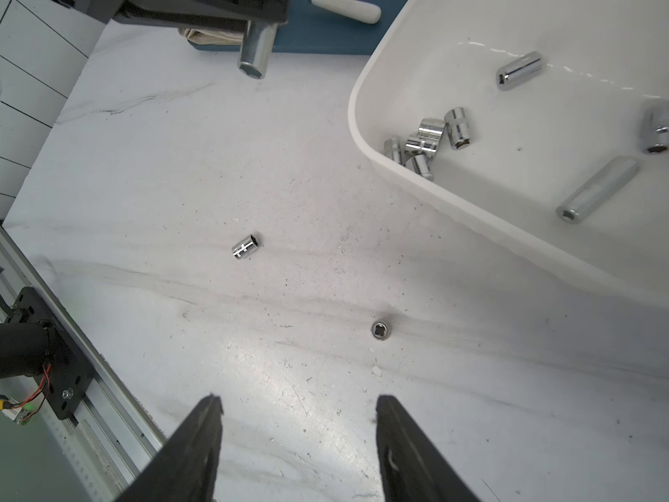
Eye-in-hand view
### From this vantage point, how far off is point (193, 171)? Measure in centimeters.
I'd estimate 33.7 cm.

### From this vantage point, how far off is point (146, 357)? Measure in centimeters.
I'd estimate 30.4 cm.

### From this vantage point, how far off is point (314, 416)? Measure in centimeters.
I'd estimate 25.0 cm.

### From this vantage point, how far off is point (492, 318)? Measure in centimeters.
I'd estimate 23.4 cm.

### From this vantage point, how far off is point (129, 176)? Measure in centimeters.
I'd estimate 36.5 cm.

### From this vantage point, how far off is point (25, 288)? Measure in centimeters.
I'd estimate 36.1 cm.

